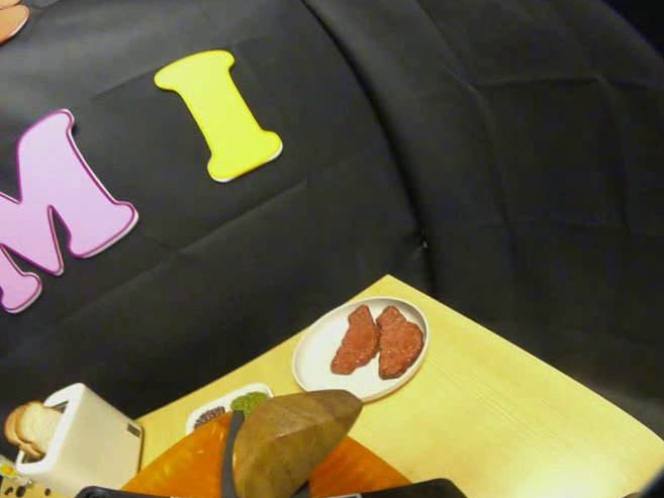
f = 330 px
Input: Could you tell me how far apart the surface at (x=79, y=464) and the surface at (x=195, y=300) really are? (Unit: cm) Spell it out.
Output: Forty-one centimetres
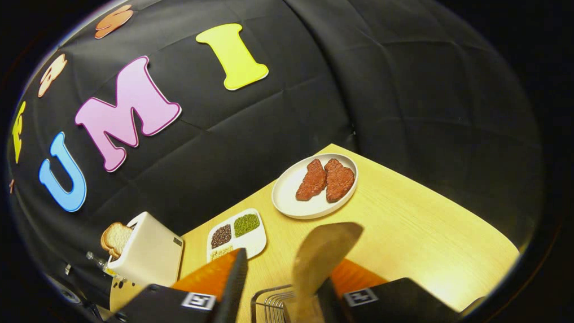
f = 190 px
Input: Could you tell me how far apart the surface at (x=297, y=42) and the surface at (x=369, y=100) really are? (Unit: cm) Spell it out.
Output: Forty centimetres
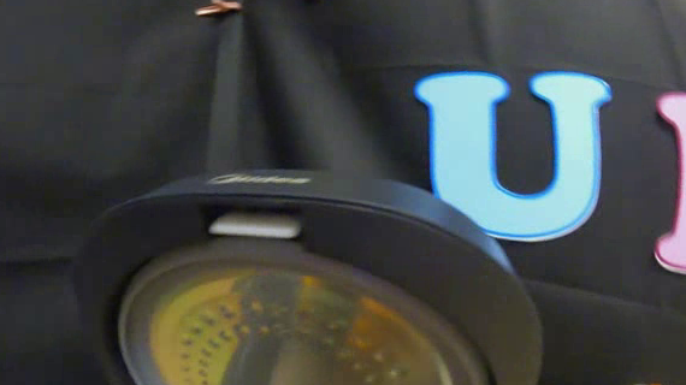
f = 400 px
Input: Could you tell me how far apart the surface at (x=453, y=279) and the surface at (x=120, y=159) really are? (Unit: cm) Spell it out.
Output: Eighty-nine centimetres
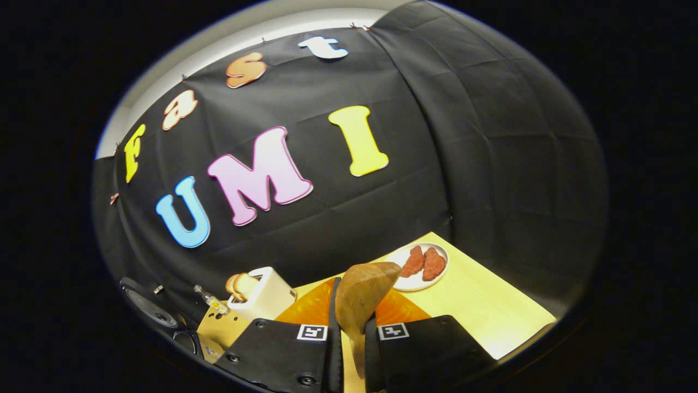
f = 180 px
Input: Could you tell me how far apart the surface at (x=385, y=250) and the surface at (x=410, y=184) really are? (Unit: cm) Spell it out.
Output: Thirty-four centimetres
